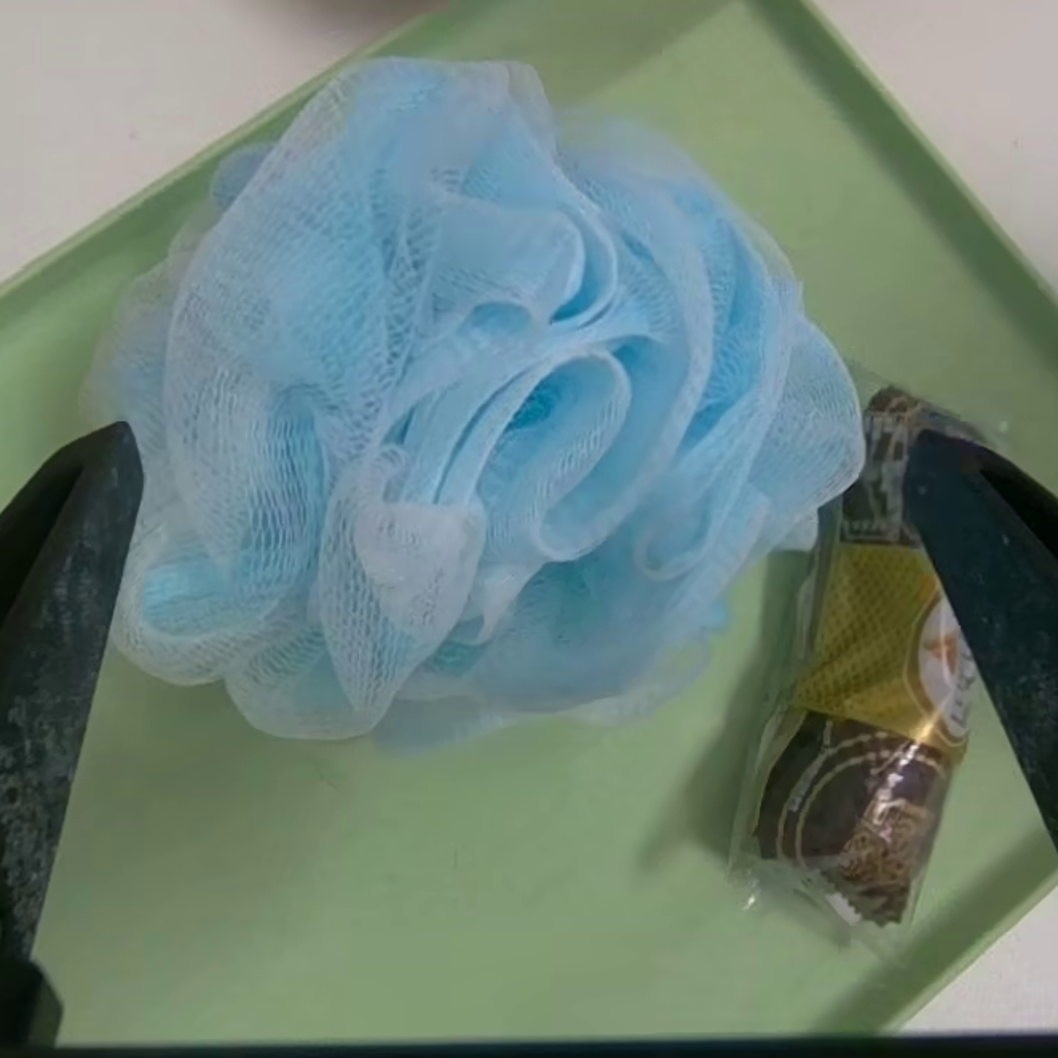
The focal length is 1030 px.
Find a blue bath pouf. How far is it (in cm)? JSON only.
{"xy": [466, 388], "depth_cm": 14.5}
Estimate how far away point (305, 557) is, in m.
0.155
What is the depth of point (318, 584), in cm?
15.4
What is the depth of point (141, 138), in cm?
27.3
